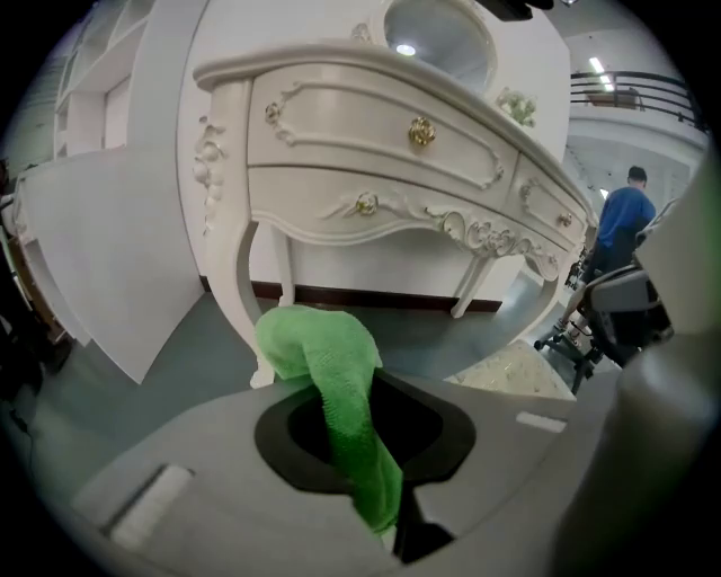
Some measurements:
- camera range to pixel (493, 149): 17.8 cm
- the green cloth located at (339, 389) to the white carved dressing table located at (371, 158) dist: 21.9 cm
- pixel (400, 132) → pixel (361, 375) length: 23.6 cm
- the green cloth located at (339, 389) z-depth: 7.2 cm
